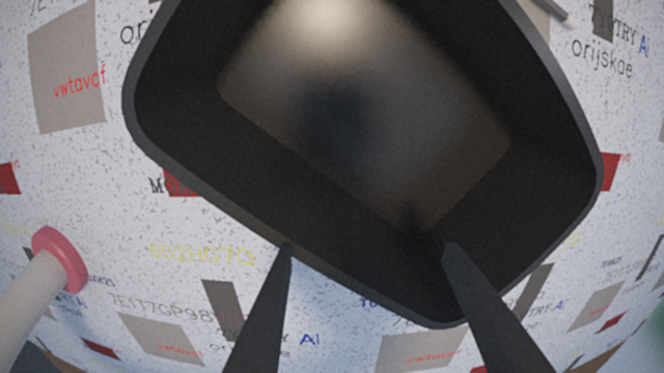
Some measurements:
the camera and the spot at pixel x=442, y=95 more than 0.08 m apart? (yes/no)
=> Yes
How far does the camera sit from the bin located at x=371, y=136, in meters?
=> 0.172 m
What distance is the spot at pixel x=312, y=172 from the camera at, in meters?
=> 0.172 m
